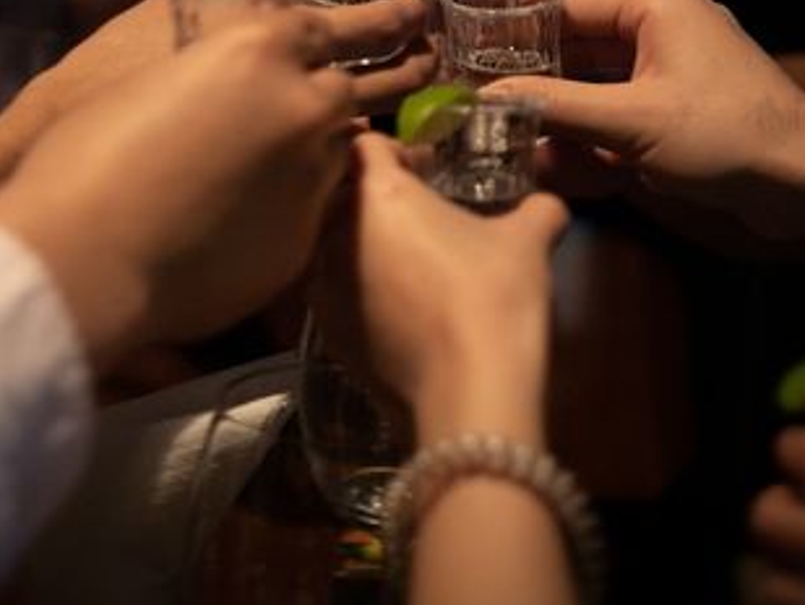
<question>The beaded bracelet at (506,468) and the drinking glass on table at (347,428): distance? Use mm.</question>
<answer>145mm</answer>
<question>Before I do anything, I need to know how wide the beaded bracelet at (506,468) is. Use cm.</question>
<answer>7.5cm</answer>
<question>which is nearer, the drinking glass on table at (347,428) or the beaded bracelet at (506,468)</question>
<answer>the beaded bracelet</answer>
